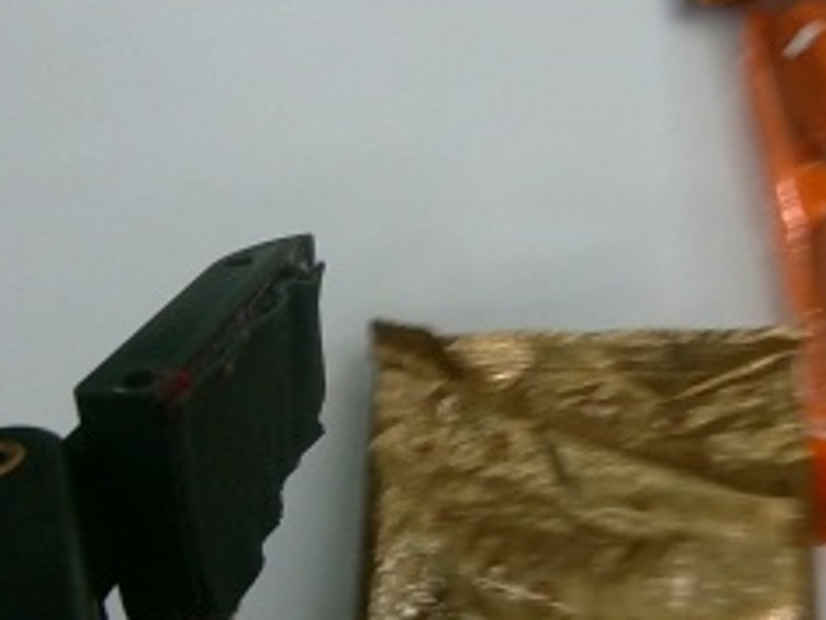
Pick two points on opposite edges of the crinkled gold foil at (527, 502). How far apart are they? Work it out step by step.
Actual size ≈ 8.3 cm
Opposite edges: (372, 502), (806, 502)
Apparent size = 806 − 372 = 434 px
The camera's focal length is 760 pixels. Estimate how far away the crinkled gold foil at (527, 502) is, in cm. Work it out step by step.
Distance from the camera = focal length × actual size ÷ apparent size = 760 × 8.3 ÷ 434 = 14.5 cm
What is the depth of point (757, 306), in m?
0.197
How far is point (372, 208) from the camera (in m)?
0.202
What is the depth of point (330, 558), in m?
0.155
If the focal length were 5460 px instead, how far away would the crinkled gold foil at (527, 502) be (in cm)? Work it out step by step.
Distance from the camera = focal length × actual size ÷ apparent size = 5460 × 8.3 ÷ 434 = 104.4 cm
